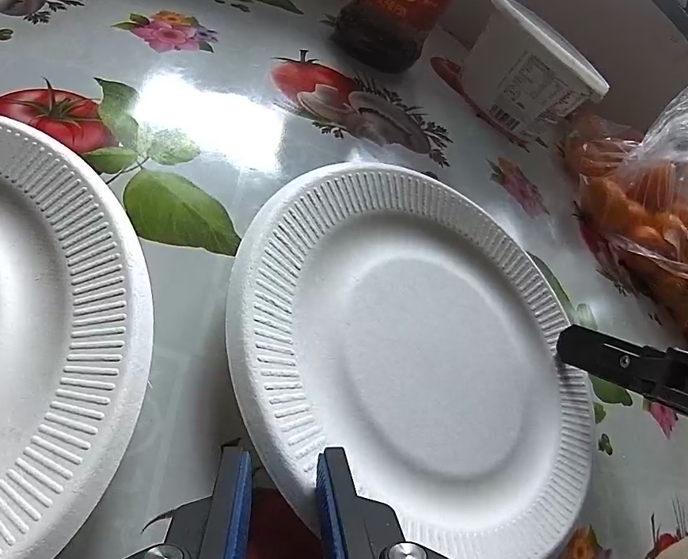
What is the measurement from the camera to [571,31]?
0.479 meters

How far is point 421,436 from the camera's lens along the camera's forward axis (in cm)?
16.3

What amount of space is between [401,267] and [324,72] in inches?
6.10

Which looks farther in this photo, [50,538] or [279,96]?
[279,96]

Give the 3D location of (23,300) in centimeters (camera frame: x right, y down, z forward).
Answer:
(-9.5, 0.4, 12.3)

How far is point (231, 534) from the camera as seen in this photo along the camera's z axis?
81mm

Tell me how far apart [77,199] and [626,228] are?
380mm

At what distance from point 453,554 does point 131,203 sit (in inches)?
6.50

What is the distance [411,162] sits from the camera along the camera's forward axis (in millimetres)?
268

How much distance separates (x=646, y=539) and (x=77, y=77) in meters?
0.376

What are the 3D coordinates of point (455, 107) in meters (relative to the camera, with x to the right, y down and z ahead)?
(0.089, -0.134, 0.356)

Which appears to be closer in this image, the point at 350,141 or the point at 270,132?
the point at 270,132

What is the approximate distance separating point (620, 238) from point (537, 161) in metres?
0.093

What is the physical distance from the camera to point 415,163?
0.884 ft

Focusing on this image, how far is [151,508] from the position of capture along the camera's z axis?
0.113 metres

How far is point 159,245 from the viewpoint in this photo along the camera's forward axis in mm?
160

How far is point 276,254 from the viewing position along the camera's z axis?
159mm

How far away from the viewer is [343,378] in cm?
15.9

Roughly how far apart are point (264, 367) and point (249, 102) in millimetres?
151

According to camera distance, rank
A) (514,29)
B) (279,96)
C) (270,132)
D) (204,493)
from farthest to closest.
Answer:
(514,29)
(279,96)
(270,132)
(204,493)

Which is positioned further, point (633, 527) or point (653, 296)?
point (653, 296)

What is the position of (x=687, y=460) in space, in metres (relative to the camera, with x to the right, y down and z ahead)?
(0.255, 0.118, 0.270)

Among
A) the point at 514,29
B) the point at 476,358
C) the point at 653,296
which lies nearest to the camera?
the point at 476,358
